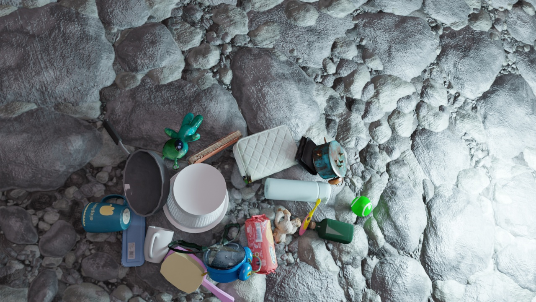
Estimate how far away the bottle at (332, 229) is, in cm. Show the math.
Opposite edges: (315, 226), (353, 235)
Real span ≈ 12.0 cm
Span in pixels = √((353 - 315)² + (235 - 226)²) = 39 px
Focal length ≈ 380 px
Depth = focal length · real span / span in pixels = 380 · 12.0 / 39 = 116.9 cm
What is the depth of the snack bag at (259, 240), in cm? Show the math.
Opposite edges: (256, 215), (266, 275)
Real span ≈ 17.8 cm
Span in pixels = √((266 - 256)² + (275 - 215)²) = 61 px
Depth = focal length · real span / span in pixels = 380 · 17.8 / 61 = 110.9 cm
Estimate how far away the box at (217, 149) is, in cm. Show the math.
Opposite edges: (188, 163), (240, 133)
Real span ≈ 18.5 cm
Span in pixels = √((240 - 188)² + (163 - 133)²) = 60 px
Depth = focal length · real span / span in pixels = 380 · 18.5 / 60 = 117.2 cm
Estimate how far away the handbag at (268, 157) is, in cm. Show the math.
Opposite edges: (236, 163), (295, 142)
Real span ≈ 19.7 cm
Span in pixels = √((295 - 236)² + (163 - 142)²) = 63 px
Depth = focal length · real span / span in pixels = 380 · 19.7 / 63 = 118.8 cm
